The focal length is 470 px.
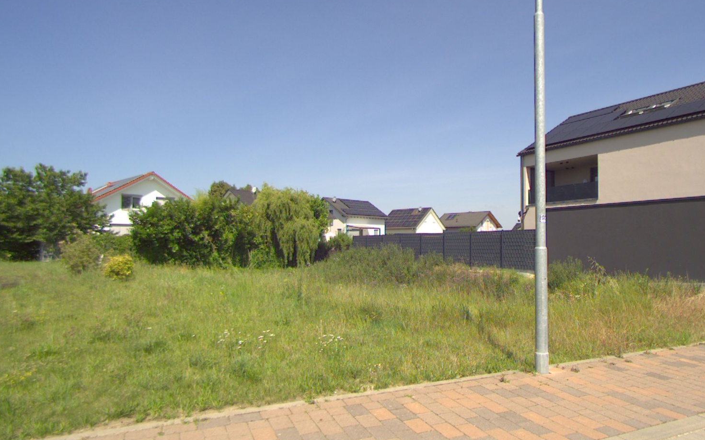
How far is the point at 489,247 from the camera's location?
26237 millimetres

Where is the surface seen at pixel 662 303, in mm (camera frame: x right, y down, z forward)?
(5695, 1476, 8201)

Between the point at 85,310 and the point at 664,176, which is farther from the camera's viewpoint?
the point at 664,176

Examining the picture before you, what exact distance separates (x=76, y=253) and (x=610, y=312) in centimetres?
1650

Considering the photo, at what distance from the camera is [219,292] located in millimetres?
10106

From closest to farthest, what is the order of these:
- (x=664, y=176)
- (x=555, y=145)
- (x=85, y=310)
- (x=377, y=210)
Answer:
(x=85, y=310), (x=664, y=176), (x=555, y=145), (x=377, y=210)

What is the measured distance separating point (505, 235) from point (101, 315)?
70.5 feet

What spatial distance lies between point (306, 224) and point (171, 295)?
96.2 feet

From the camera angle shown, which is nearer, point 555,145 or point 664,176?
point 664,176

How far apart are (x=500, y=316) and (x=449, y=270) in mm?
20276

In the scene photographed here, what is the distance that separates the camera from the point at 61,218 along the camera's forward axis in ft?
104

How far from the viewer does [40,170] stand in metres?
33.9

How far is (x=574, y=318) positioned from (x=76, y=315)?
25.6 ft

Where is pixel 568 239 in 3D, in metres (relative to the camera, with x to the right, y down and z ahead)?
(10.31, 0.87, 21.69)

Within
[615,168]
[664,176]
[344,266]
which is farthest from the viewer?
[344,266]

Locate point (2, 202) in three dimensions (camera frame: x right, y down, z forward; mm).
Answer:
(-21497, -998, 31023)

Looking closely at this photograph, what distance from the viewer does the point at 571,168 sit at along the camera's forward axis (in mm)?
27537

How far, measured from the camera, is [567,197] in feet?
80.8

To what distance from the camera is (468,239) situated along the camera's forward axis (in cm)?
2782

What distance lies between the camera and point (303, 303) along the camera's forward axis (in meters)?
8.45

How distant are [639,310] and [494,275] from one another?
16.9 metres

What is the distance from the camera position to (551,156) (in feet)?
84.1

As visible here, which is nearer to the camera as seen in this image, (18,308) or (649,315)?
(649,315)
